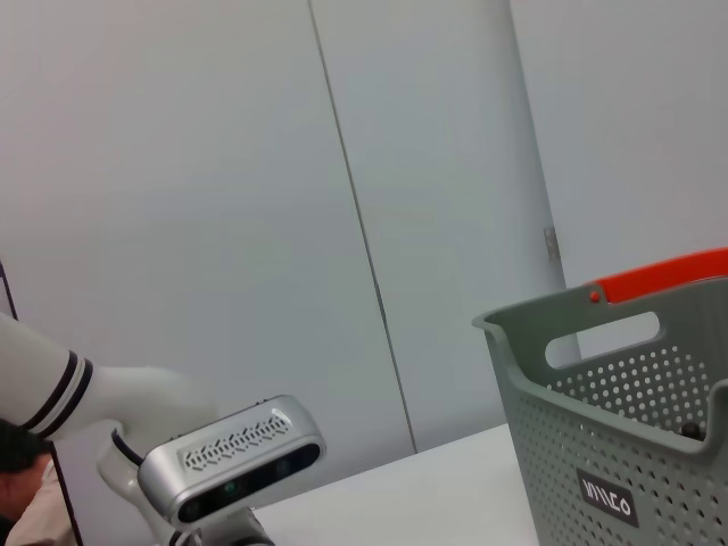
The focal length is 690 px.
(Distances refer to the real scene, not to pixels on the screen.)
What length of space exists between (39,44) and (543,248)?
649 mm

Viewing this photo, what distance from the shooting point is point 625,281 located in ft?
1.990

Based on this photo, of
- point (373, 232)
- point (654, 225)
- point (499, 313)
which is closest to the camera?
point (499, 313)

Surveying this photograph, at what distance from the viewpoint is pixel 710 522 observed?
319 millimetres

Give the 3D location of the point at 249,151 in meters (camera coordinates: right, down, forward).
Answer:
(-0.144, -0.148, 0.818)

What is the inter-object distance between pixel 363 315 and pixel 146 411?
37.1cm

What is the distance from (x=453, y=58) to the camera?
2.889ft

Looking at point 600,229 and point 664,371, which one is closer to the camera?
point 664,371

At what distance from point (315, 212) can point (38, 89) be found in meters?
0.330

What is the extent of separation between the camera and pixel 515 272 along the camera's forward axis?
0.918 m

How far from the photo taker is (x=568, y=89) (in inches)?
32.22

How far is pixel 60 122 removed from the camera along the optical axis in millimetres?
761

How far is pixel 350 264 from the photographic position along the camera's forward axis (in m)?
0.858

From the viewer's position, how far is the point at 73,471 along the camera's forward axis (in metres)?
0.775

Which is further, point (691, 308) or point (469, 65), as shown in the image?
point (469, 65)

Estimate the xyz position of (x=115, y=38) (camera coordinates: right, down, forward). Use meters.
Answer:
(-0.284, -0.265, 0.772)

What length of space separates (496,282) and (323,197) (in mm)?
257

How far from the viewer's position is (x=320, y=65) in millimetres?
836

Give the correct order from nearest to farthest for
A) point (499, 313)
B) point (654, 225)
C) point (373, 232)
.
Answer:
1. point (499, 313)
2. point (654, 225)
3. point (373, 232)

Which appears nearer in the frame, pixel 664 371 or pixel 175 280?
pixel 664 371

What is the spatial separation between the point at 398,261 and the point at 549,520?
0.436 metres

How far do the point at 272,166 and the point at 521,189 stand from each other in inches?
12.97

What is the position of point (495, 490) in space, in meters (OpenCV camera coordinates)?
(0.126, 0.217, 0.700)
